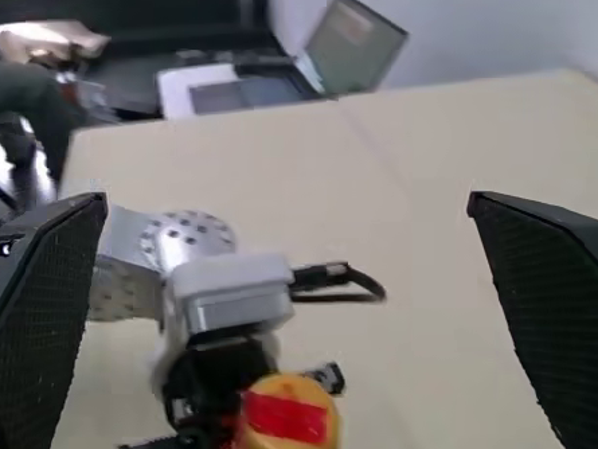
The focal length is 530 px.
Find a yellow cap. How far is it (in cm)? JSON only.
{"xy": [286, 438], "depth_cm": 14.9}
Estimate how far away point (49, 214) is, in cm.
8.7
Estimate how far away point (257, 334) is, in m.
0.22
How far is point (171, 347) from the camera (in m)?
0.23
